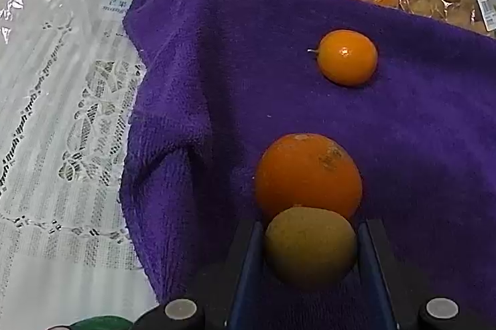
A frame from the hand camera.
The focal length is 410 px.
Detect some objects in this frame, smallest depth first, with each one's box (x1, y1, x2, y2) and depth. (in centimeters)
large orange fruit: [254, 133, 362, 221]; 14.7 cm
large orange fruit: [316, 29, 378, 86]; 22.0 cm

